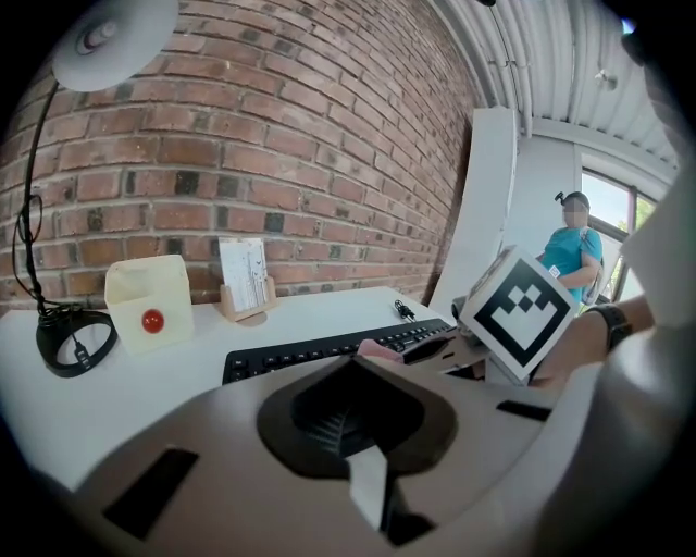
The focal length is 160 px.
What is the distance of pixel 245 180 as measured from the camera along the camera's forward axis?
254 millimetres

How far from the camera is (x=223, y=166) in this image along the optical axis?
0.721ft

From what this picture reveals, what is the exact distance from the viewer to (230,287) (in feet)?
0.801

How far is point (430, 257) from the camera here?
0.890 meters

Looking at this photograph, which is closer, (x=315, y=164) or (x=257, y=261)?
(x=257, y=261)

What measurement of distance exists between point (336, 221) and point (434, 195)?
578 mm

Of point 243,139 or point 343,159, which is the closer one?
point 243,139

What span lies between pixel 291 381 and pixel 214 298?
1.094ft

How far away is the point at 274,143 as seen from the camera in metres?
0.255

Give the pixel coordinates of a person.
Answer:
[570,247]

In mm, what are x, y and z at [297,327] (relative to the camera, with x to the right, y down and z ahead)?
(-92, 91, 283)

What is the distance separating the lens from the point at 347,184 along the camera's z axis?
1.301ft

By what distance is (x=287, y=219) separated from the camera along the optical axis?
0.339 metres

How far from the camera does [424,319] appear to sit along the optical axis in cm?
41.0

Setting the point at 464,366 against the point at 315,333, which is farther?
the point at 315,333

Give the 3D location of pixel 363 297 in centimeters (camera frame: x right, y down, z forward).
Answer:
(4.6, 5.7, 47.7)

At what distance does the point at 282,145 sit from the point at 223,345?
0.378m

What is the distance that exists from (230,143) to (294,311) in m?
0.353
